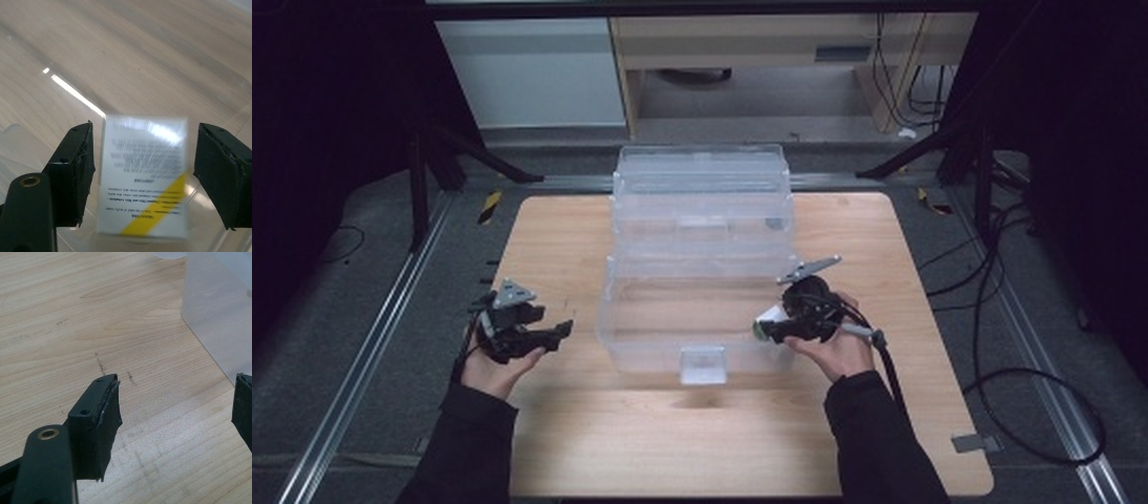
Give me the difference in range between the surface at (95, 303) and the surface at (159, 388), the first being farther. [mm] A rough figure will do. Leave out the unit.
58
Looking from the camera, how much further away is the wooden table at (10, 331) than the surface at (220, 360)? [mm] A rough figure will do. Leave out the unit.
49
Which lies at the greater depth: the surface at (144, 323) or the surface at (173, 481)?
surface at (144, 323)
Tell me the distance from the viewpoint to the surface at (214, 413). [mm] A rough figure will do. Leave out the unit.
180
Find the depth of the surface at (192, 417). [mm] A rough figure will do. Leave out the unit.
180
